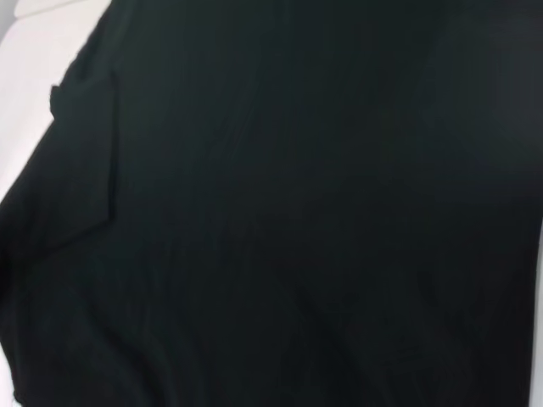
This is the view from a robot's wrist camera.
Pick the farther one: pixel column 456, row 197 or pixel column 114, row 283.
pixel column 114, row 283
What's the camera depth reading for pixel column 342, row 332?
Somewhere near 27.7 centimetres.
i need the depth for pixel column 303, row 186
I'd estimate 32.5 centimetres.
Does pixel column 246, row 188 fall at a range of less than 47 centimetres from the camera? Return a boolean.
true
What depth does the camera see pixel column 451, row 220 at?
Around 26.2 centimetres.
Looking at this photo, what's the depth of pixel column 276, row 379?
It's about 29.3 centimetres away.
